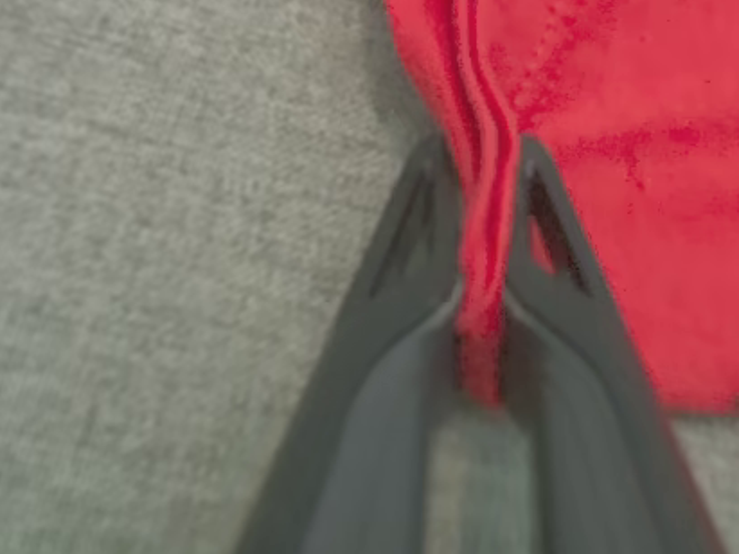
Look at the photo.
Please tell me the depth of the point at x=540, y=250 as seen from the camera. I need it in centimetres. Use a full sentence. Seen from the camera, the point at x=540, y=250 lies at a depth of 9.1 centimeters.
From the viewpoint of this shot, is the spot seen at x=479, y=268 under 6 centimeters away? No
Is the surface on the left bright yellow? No, it's grey.
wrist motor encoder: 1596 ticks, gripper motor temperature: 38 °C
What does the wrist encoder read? The wrist motor encoder reads 1596 ticks.
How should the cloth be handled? Grip it firmly by its folded edge and lift slowly so it doesn't slip or snag.
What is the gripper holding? It is pinching a folded edge of red fabric between its two fingers.
